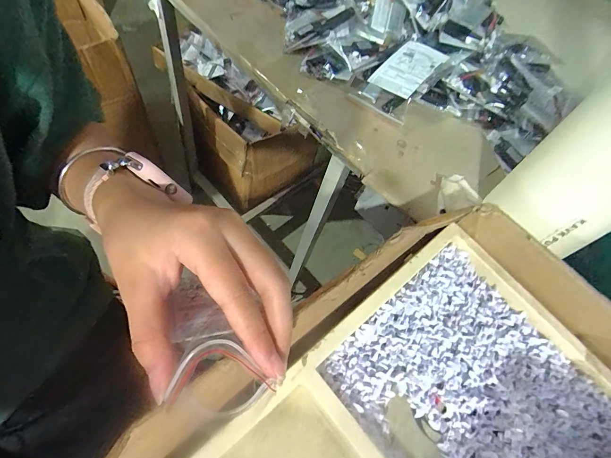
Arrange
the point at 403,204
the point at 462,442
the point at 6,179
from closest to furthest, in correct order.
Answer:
the point at 462,442
the point at 6,179
the point at 403,204

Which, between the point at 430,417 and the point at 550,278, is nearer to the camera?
the point at 430,417

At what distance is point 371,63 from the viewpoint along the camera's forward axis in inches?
14.79

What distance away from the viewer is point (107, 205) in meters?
0.194

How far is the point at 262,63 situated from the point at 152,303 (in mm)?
296

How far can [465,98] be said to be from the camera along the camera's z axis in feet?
1.200

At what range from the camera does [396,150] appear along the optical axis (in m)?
0.337

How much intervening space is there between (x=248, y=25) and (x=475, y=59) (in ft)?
0.898

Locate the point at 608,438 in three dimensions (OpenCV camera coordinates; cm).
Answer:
(20.1, 13.9, 22.0)

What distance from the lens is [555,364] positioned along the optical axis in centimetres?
23.5

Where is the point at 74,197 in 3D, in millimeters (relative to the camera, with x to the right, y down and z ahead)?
(-184, -25, 264)

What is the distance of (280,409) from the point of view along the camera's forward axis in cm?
19.9

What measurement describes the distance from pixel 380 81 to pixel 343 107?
52mm

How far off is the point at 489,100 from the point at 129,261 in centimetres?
38.1

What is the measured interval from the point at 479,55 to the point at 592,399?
36.3 cm

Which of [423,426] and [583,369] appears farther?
[583,369]

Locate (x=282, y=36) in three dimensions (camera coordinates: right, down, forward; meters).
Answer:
(-0.028, -0.227, 0.391)

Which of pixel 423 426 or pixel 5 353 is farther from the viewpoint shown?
pixel 5 353

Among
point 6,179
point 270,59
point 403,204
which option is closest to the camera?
point 6,179

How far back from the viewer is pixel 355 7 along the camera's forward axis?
38.7 centimetres

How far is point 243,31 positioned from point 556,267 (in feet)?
1.243

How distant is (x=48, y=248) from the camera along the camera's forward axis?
1.175 ft

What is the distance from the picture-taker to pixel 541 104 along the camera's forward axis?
370 millimetres
